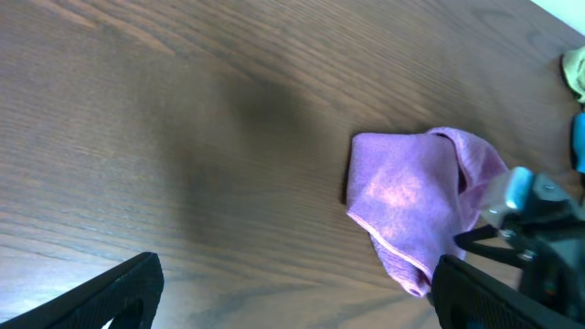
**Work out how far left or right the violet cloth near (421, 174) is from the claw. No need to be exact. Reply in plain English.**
Just about 5 in right.

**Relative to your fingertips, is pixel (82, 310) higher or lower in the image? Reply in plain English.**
Pixel (82, 310) is lower in the image.

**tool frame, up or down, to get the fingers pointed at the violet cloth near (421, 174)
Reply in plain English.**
The gripper should go down.

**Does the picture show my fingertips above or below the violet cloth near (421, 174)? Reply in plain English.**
In the picture, the fingertips are below the violet cloth near (421, 174).

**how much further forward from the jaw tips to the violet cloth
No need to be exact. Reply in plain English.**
8 in from the fingertips.

